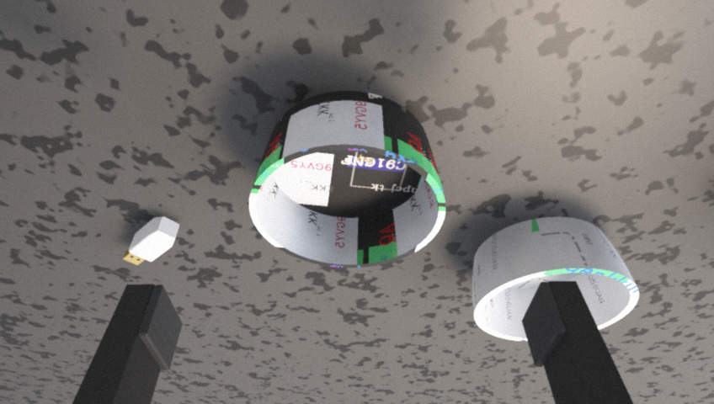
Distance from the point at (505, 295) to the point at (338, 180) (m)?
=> 0.132
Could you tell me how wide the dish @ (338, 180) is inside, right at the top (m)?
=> 0.067
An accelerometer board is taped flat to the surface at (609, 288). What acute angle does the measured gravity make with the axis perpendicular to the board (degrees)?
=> 82
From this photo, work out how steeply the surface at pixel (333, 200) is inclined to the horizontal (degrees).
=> 0
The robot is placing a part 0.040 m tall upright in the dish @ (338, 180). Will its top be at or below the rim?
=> no
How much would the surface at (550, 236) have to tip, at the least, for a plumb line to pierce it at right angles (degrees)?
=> 80
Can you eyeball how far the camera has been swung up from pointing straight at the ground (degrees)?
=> 50
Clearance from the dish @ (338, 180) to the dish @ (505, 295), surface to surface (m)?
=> 0.049
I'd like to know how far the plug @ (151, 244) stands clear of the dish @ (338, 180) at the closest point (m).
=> 0.061
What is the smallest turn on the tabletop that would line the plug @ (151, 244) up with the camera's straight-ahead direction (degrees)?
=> 46
